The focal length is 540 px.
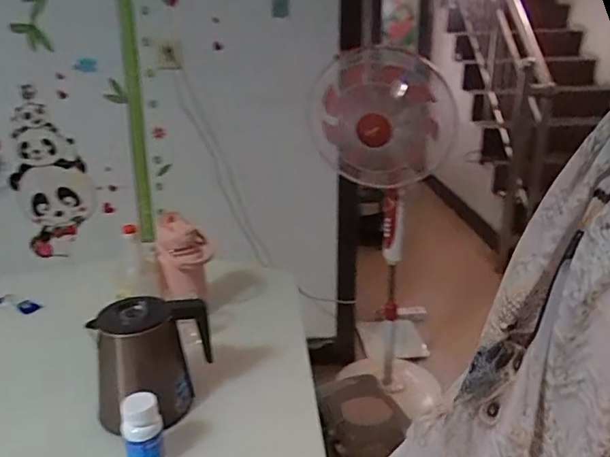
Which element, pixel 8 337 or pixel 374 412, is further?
pixel 374 412

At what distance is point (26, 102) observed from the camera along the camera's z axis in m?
2.03

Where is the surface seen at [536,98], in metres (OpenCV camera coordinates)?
(1.130, -0.632, 2.617)

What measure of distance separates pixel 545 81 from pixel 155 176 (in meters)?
1.93

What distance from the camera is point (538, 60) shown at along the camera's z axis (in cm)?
260.5

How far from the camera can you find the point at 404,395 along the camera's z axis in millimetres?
1925

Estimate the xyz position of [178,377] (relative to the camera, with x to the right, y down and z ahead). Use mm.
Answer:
(-199, 233, 842)

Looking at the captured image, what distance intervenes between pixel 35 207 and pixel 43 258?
0.19 m

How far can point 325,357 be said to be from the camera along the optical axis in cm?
209.3

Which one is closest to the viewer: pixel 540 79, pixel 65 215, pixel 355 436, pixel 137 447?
pixel 137 447

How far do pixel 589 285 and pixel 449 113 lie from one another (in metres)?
1.26

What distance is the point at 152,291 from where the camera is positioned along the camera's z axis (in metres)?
1.07

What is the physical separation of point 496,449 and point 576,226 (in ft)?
0.44

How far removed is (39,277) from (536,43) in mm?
2344

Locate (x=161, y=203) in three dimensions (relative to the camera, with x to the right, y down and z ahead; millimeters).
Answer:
(-524, -91, 1962)

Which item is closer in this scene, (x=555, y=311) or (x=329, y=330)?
(x=555, y=311)

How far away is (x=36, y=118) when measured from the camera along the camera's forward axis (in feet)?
6.57

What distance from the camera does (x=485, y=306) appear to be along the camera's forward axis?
259.5 centimetres

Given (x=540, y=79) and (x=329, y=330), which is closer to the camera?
(x=329, y=330)

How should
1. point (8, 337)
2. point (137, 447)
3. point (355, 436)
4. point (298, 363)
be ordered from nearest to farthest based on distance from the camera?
point (137, 447), point (298, 363), point (8, 337), point (355, 436)

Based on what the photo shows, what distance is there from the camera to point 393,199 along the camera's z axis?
1.70 meters

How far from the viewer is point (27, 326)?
113.4cm

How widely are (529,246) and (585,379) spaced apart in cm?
7.4
